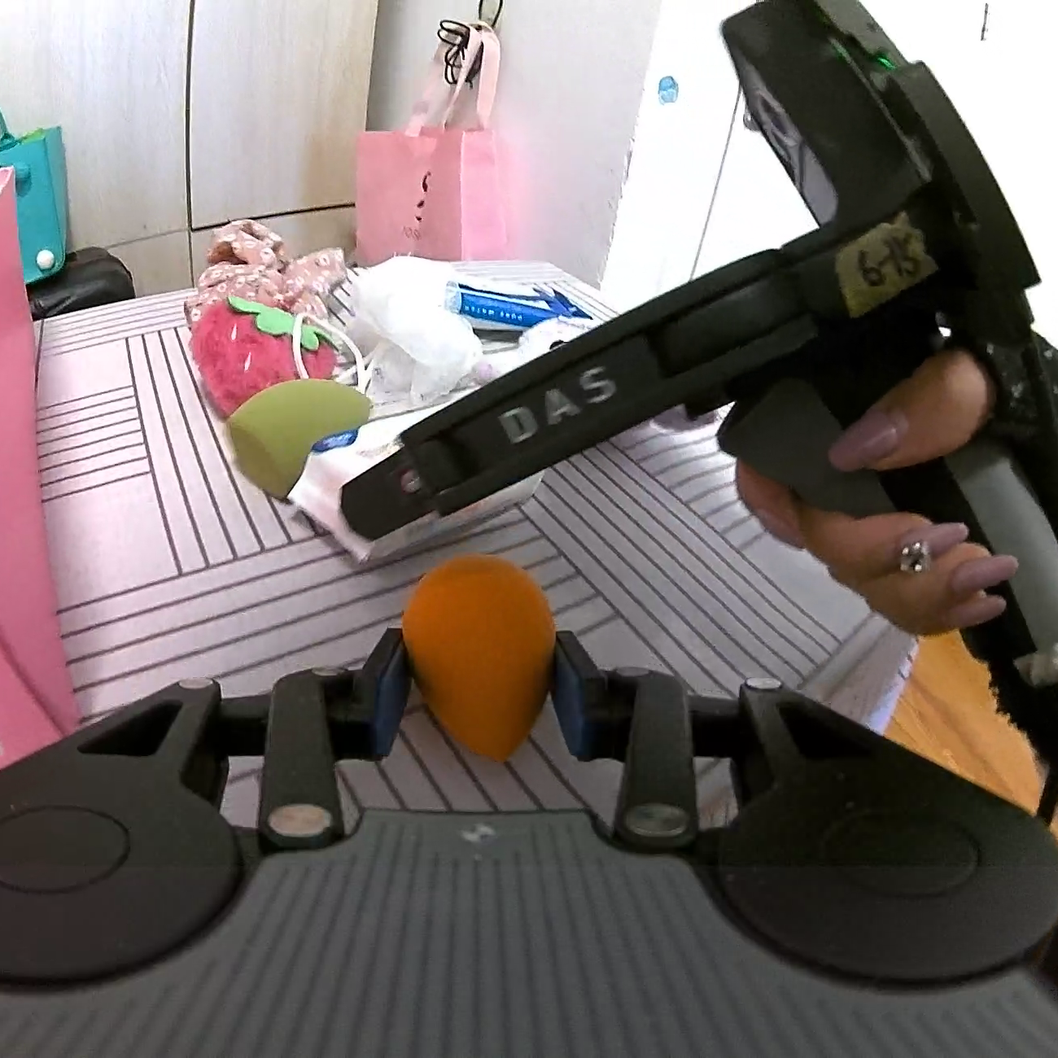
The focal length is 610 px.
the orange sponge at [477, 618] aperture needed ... 3.8 cm
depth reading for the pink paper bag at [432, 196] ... 75.5 cm
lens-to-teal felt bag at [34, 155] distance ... 53.0 cm
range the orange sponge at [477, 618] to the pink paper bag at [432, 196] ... 76.5 cm
